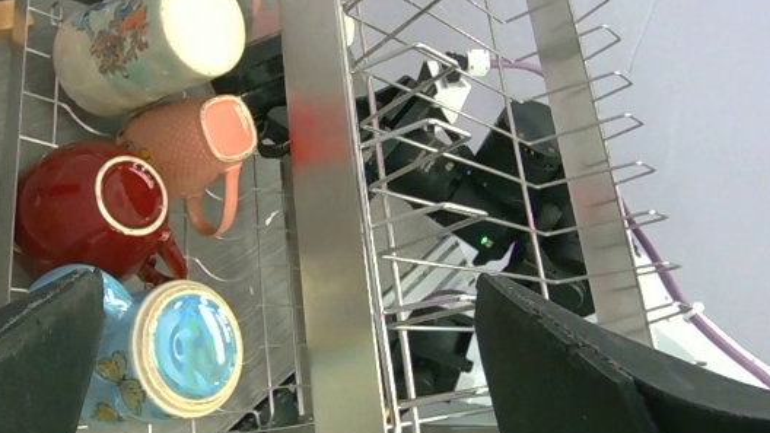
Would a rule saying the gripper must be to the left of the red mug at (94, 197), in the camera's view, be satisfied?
No
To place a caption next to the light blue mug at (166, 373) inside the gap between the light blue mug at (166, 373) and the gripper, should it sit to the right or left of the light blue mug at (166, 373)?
Right
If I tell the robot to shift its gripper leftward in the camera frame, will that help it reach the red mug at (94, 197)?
Yes
